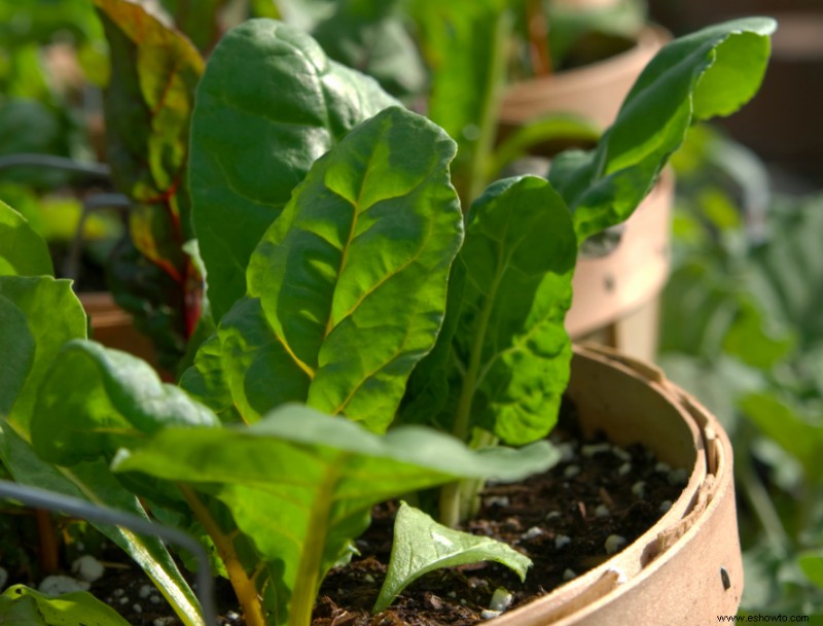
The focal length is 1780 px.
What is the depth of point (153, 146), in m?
0.980
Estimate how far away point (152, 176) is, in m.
0.988
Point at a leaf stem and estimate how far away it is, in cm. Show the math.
Position in the image: (464, 409)
Endpoints: (448, 524), (501, 250)
Size in the image = √((501 − 448)² + (524 − 250)²) = 279 px
True size ≈ 14.3 cm
Depth = focal length × true size / size in the image = 1780 × 14.3 / 279 = 91.2 cm
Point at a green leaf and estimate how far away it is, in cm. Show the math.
Position in the image: (351, 278)
Endpoints: (252, 420), (425, 120)
Size in the image = √((425 − 252)² + (420 − 120)²) = 346 px
True size ≈ 15.6 cm
Depth = focal length × true size / size in the image = 1780 × 15.6 / 346 = 80.3 cm
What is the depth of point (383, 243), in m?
0.800
